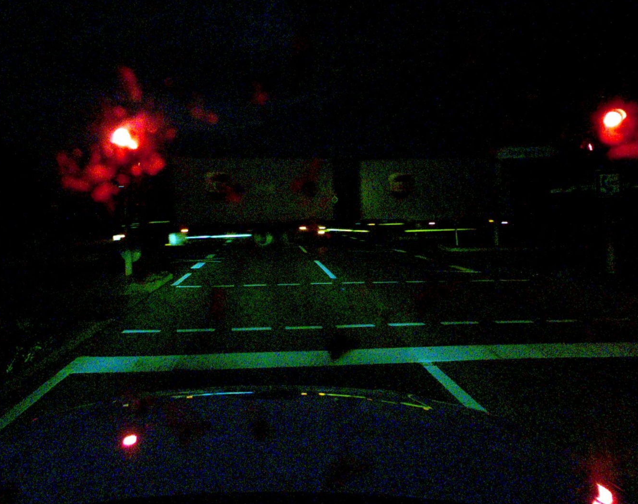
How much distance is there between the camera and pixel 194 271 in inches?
484

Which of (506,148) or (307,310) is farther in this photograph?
(506,148)

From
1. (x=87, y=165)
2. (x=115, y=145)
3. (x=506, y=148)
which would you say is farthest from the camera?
(x=87, y=165)

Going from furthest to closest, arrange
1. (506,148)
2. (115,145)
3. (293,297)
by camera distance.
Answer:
(506,148), (115,145), (293,297)

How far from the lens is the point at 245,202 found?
785 inches

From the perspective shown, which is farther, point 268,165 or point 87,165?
point 87,165

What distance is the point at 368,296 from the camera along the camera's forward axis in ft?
27.8

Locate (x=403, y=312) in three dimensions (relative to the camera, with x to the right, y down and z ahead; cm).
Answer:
(124, 87, 727)

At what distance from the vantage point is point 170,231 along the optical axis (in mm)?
19054

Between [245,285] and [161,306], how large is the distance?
7.96 ft

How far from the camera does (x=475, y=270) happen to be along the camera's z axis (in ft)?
41.0

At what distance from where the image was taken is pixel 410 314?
7046 mm

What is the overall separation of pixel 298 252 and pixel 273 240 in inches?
135

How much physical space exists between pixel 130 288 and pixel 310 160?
44.4 ft

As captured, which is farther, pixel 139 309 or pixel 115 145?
pixel 115 145

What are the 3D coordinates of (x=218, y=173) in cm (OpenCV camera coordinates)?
(-430, -332, 1936)

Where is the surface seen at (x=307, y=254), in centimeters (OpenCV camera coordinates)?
(-42, 8, 1703)

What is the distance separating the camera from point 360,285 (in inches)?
387

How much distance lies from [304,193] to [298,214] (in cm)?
99

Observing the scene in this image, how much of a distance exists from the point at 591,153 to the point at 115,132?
10519mm

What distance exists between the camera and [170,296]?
28.1 ft

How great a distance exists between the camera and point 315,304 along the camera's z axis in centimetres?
784

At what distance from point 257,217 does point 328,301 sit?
500 inches
